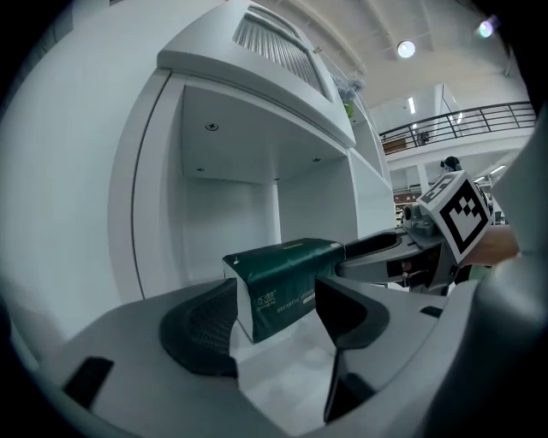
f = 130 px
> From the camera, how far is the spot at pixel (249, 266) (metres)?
Around 0.108 metres
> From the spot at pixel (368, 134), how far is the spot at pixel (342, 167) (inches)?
Around 19.2 inches
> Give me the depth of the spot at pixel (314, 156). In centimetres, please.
Around 21.4 centimetres
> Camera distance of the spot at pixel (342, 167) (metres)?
Around 0.220 metres
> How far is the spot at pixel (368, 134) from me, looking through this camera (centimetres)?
Around 46.4 centimetres
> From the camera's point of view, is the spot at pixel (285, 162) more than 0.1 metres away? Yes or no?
Yes
